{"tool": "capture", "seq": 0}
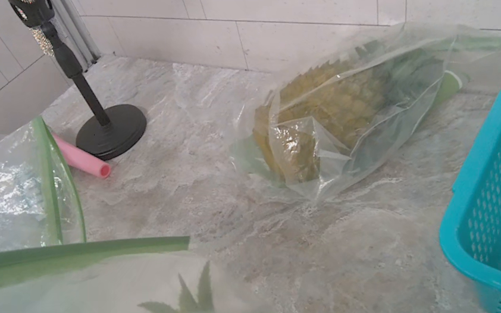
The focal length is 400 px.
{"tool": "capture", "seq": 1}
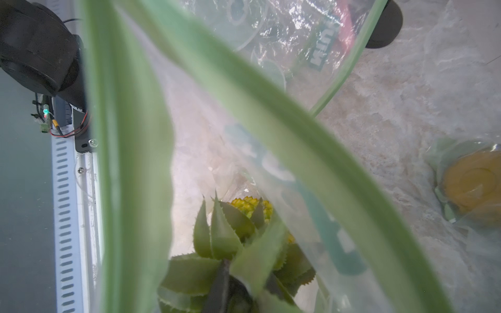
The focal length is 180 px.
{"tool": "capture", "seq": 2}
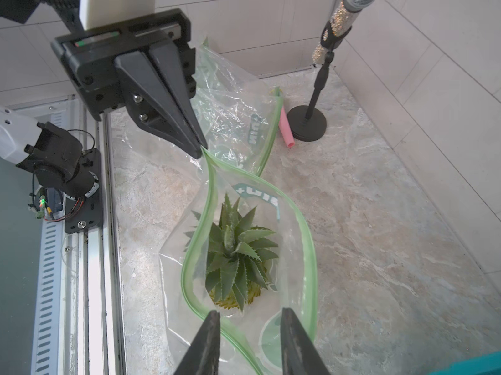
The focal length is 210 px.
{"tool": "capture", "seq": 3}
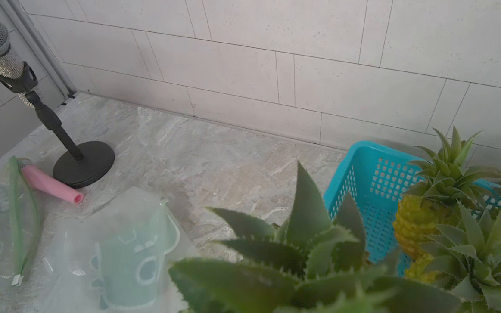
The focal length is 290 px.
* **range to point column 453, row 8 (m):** 0.360
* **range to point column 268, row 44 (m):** 0.535
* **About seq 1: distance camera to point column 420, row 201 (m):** 0.304
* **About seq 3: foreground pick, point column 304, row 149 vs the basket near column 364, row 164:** basket near column 364, row 164
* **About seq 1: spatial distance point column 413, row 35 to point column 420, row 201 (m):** 0.325
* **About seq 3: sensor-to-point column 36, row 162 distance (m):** 0.744
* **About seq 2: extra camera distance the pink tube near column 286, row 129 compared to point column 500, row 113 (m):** 0.196
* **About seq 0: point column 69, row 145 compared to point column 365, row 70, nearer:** point column 365, row 70
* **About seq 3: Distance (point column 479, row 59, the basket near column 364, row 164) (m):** 0.243
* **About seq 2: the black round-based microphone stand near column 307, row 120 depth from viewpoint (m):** 0.604
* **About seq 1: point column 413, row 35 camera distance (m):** 0.371
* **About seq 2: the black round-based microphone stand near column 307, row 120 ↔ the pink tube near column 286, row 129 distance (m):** 0.077
